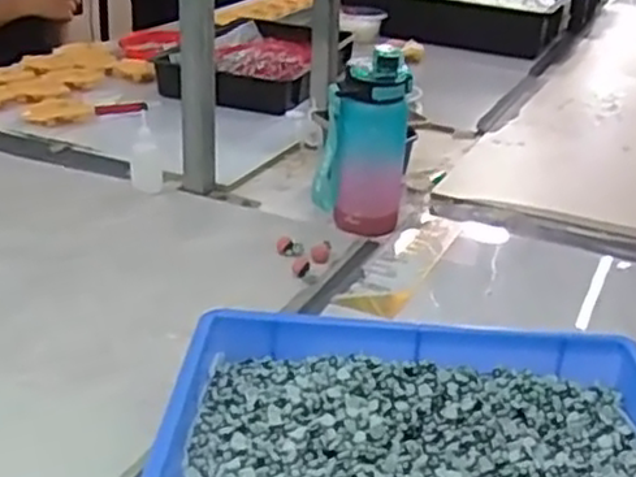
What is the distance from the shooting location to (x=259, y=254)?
941 millimetres

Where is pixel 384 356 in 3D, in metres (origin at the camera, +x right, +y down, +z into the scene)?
(0.056, 0.101, 0.721)

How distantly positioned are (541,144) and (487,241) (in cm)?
45.0

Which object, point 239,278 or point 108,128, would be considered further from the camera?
point 108,128

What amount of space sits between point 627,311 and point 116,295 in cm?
52.9

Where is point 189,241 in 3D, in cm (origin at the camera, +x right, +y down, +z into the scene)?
(-14.3, 0.3, 95.8)

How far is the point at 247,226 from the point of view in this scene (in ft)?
3.250

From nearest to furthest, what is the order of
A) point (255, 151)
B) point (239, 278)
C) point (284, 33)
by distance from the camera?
point (239, 278) → point (255, 151) → point (284, 33)

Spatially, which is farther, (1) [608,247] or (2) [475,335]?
(1) [608,247]

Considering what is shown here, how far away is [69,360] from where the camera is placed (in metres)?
0.779

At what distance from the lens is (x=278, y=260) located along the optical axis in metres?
0.930

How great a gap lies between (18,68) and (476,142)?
80.1cm

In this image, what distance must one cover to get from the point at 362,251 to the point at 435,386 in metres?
0.299

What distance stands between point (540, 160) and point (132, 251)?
696 millimetres

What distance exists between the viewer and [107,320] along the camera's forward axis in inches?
32.31

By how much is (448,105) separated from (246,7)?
0.675 m

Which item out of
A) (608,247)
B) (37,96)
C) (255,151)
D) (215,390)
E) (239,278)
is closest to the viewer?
(215,390)

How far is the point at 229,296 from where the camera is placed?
870mm

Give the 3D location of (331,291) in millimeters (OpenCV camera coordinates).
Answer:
(14, 56, 897)

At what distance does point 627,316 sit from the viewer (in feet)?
2.890

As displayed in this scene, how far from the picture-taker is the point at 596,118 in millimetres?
1518

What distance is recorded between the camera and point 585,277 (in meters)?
0.937

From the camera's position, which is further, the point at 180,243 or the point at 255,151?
the point at 255,151
